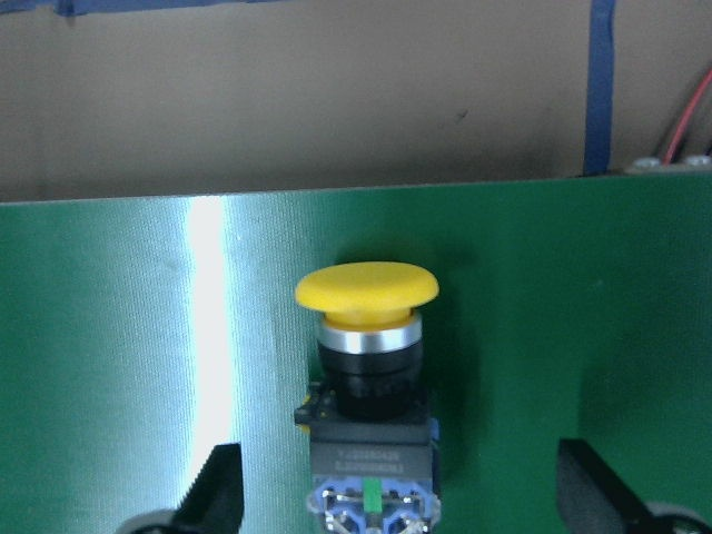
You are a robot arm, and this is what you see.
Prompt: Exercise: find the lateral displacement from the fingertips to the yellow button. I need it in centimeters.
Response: 0.9 centimeters left

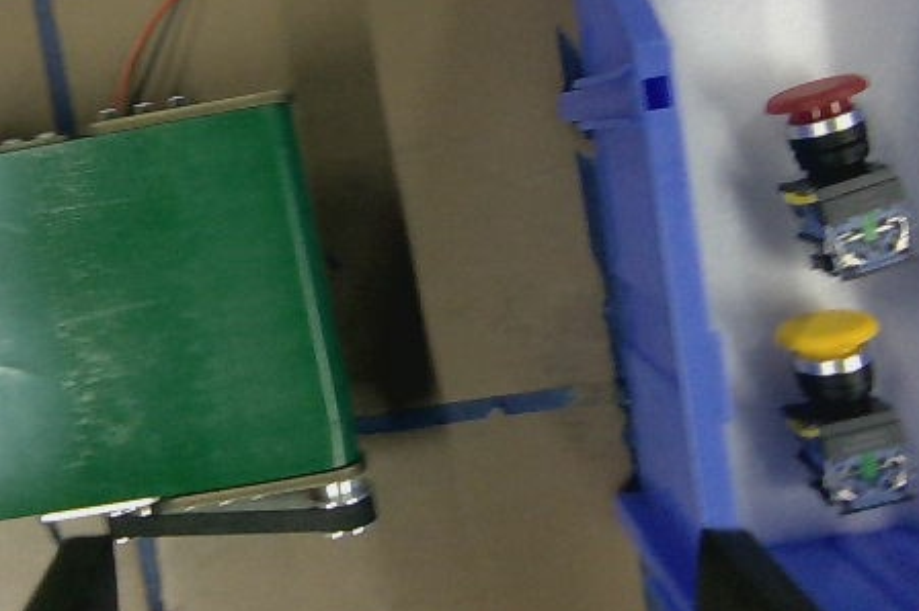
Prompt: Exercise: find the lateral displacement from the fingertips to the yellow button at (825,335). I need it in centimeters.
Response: 18.9 centimeters right

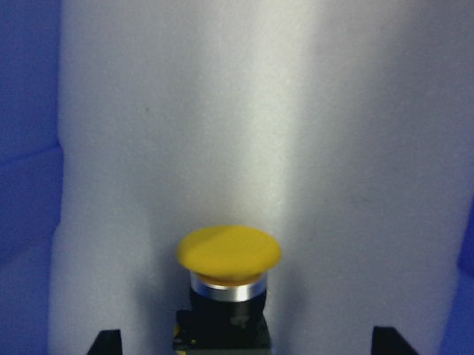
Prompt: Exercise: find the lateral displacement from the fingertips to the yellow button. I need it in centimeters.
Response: 0.8 centimeters left

